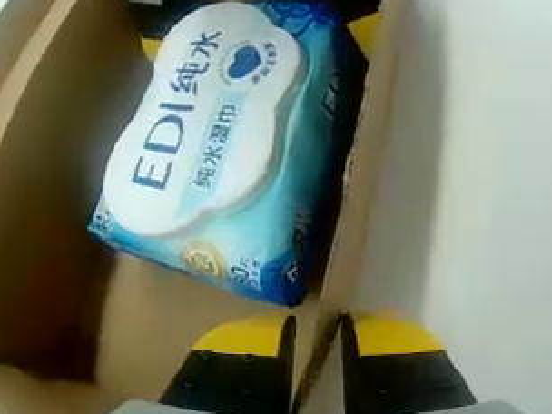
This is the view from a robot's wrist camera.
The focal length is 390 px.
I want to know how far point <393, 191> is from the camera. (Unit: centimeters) Around 17.7 cm.
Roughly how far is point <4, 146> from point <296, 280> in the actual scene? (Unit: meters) Around 0.144 m.
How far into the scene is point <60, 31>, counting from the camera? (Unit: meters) Around 0.157 m.
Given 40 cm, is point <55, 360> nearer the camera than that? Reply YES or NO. YES.
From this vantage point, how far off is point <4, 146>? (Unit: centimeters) Around 14.5 cm.
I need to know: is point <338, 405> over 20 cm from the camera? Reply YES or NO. NO.
